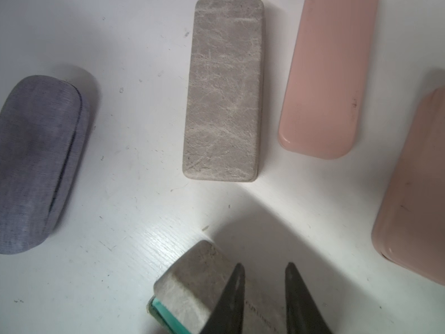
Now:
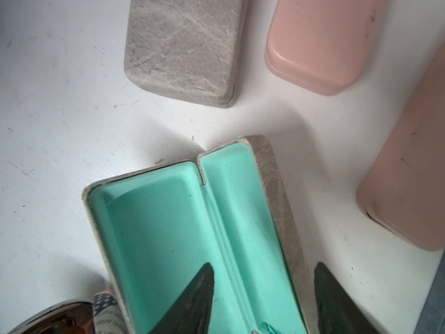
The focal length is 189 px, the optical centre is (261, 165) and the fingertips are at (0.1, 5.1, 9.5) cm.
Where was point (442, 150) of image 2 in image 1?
[435, 194]
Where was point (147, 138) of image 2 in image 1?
[195, 211]
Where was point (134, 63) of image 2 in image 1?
[189, 166]
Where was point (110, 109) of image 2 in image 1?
[168, 193]
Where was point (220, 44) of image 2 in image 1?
[246, 143]
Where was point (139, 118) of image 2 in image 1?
[188, 197]
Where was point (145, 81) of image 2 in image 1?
[197, 176]
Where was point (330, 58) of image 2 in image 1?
[327, 137]
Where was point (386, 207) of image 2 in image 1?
[397, 250]
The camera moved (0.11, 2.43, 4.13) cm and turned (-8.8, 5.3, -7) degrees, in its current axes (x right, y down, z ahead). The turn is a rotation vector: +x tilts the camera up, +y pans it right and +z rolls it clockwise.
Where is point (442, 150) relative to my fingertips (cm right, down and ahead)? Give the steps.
Same point in image 1: (435, 194)
Lens distortion: small
With the camera's turn undone = (435, 194) rotated by (8.8, -5.3, 7) degrees = (400, 182)
Shift in x = 400 - 442 = -42 px
Pixels from centre = 400 - 261 = 139 px
Depth = (focal length * move right - pixels from centre * move ahead) / shift = (189 * 0.11 - 139 * 4.13) / (-42) = (20.79 - 574.07) / (-42) = -553.28 / (-42) = 13.2 cm
Right of the camera = (x - centre x) * depth / focal length = (442 - 261) * 13.2 / 189 = 12.6 cm
Down from the camera = (y - centre y) * depth / focal length = (150 - 165) * 13.2 / 189 = -1.0 cm
Offset = (right, down, depth) - fingertips = (12.6, -1.0, 13.2) - (0.1, 5.1, 9.5) = (12.5, -6.1, 3.7) cm
Between the fingers? no
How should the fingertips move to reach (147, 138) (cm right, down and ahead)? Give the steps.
Same point in image 1: (195, 211)
Lens distortion: small, but non-square pixels can throw off triangulation
Depth by eye ~ 14.6 cm
Right of the camera ~ -8.8 cm
Down from the camera ~ -1.9 cm
Offset = (right, down, depth) - fingertips = (-8.8, -1.9, 14.6) - (0.1, 5.1, 9.5) = (-8.9, -7.0, 5.1) cm
Between the fingers? no
